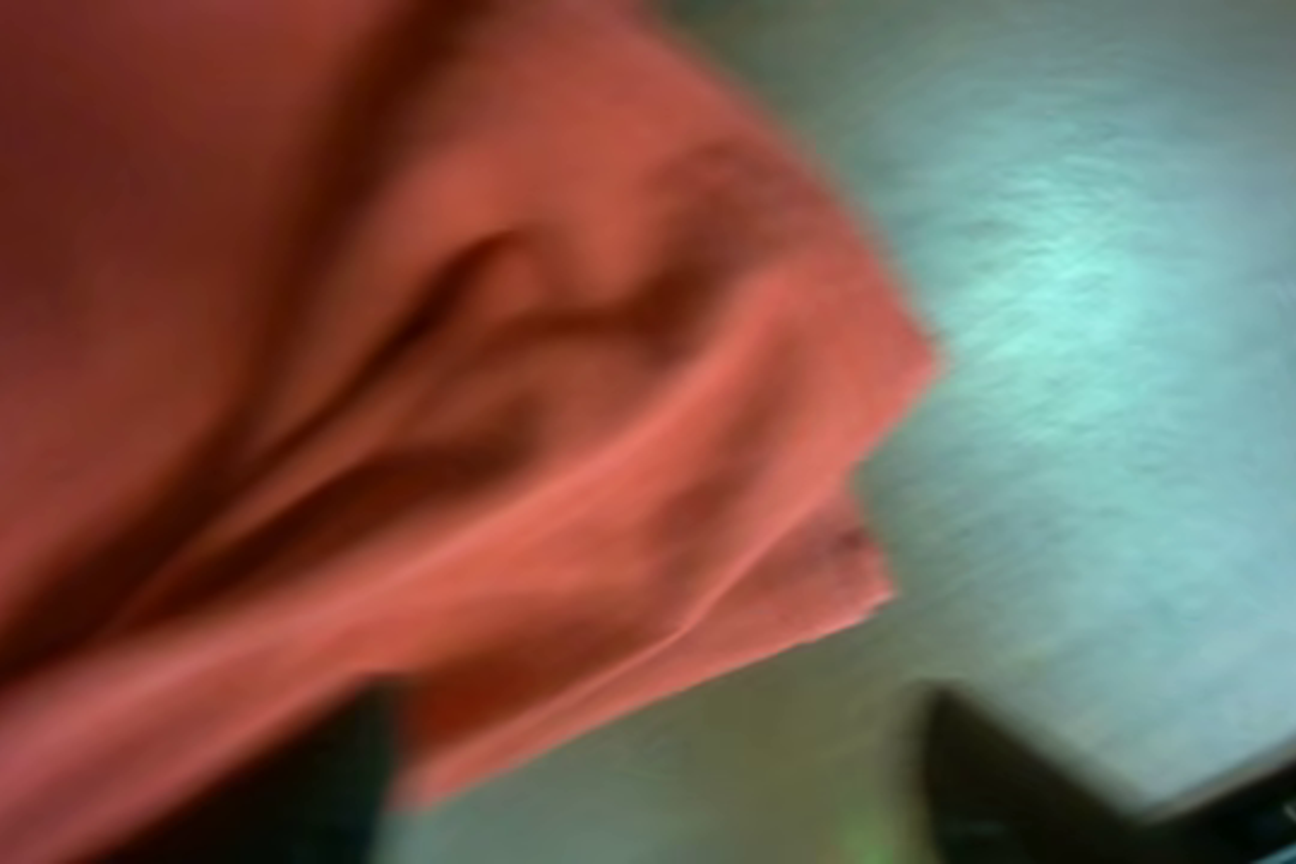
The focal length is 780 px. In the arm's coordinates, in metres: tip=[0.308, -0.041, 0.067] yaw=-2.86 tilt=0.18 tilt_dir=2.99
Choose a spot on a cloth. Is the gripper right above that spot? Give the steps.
Cloth: at (414, 349)
Going straight down, the gripper lands at: (598, 436)
Offset right in the picture: about -0.033 m
Offset up in the picture: about 0.019 m
Picture right, in the arm's axes = (cos(yaw), sin(yaw)) = (cos(-2.86), sin(-2.86)) = (-0.961, -0.278)
Picture up, in the arm's axes = (-sin(yaw), cos(yaw)) = (0.278, -0.961)
Move = offset right * picture right + offset up * picture up = -0.033 * (-0.961, -0.278) + 0.019 * (0.278, -0.961) = (0.037, -0.009) m
Target = tip + move = (0.308, -0.041) + (0.037, -0.009) = (0.345, -0.050) m
Length of the move = sqrt(0.037^2 + (-0.009)^2) = 0.038 m
Lined up (within 0.02 m)? 0.038 >= 0.02, so no
